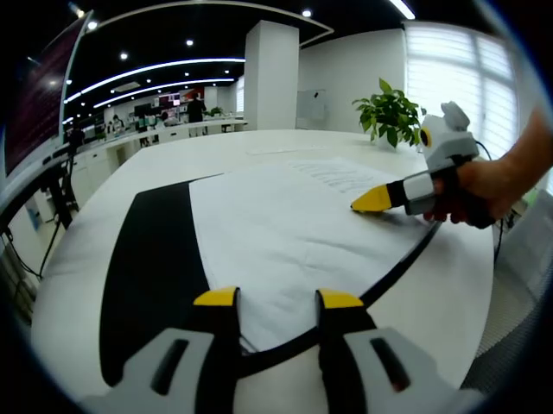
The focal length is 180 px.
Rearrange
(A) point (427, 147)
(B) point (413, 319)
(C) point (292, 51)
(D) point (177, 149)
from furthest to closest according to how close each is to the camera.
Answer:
1. (C) point (292, 51)
2. (D) point (177, 149)
3. (A) point (427, 147)
4. (B) point (413, 319)

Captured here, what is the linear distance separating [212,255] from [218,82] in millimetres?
7596

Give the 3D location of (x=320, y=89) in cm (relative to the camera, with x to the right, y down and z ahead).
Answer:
(82.0, -228.6, 293.3)

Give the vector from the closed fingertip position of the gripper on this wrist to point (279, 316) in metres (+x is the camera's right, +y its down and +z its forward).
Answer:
(-0.003, 0.013, -0.013)

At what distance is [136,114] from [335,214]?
598.5 cm

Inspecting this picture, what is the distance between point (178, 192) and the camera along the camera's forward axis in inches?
10.50

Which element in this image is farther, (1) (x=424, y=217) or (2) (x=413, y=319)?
(1) (x=424, y=217)

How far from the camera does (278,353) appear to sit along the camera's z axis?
0.082 m

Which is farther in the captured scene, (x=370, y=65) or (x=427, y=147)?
(x=370, y=65)

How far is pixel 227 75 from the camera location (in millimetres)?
5383

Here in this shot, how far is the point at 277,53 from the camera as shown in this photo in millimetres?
2112

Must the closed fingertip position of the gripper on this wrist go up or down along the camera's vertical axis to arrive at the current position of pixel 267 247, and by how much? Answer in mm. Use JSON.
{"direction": "up", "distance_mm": 22}

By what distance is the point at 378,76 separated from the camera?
6.142 ft

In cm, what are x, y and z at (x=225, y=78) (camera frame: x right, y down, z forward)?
(-201.3, -490.0, 543.0)

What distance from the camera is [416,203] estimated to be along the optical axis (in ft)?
0.495

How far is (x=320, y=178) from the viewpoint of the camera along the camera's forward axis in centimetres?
30.2

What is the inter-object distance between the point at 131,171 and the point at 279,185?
449 millimetres

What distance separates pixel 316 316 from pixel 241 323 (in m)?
0.049

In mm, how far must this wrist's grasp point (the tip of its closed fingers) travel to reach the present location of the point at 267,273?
24

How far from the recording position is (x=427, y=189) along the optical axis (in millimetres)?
132

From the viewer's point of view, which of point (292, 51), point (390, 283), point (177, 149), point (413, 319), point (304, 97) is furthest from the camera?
point (304, 97)

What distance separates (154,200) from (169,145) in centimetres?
63.4

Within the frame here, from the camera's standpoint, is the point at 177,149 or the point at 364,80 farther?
the point at 364,80

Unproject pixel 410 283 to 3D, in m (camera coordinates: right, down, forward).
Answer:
(0.120, 0.070, 0.121)

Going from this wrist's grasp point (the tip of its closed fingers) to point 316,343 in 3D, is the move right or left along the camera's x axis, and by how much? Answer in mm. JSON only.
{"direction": "right", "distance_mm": 21}

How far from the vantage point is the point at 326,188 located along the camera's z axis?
269 millimetres

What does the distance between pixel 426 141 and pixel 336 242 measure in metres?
0.169
